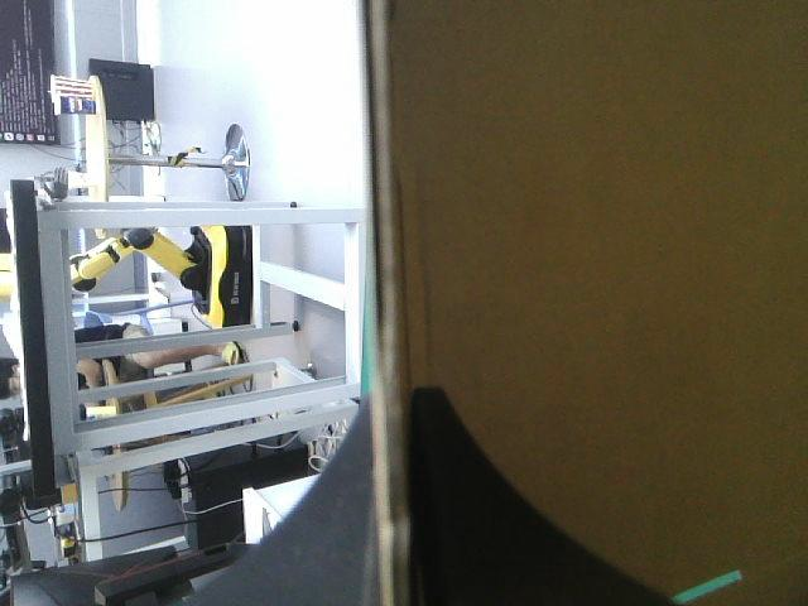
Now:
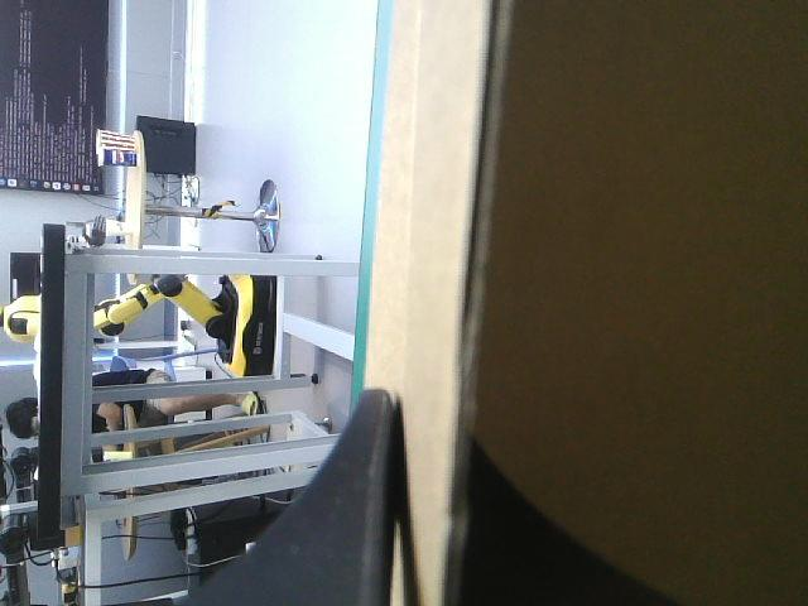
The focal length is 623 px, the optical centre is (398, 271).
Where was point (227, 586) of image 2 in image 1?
on the gripper
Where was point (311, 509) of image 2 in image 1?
on the gripper
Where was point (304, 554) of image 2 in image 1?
on the gripper
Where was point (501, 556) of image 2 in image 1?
on the gripper
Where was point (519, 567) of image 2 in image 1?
on the gripper
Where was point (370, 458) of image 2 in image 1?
on the gripper
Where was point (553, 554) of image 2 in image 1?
on the gripper
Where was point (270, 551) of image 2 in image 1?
on the gripper
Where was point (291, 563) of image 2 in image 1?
on the gripper
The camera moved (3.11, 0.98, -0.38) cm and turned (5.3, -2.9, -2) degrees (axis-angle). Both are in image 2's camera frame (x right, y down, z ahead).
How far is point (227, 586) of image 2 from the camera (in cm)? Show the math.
Same point in image 1: it moves with the camera, so can't triangulate
Estimated depth ≈ 6.1 cm
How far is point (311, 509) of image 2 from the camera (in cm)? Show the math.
Same point in image 1: it moves with the camera, so can't triangulate
Estimated depth ≈ 7.8 cm
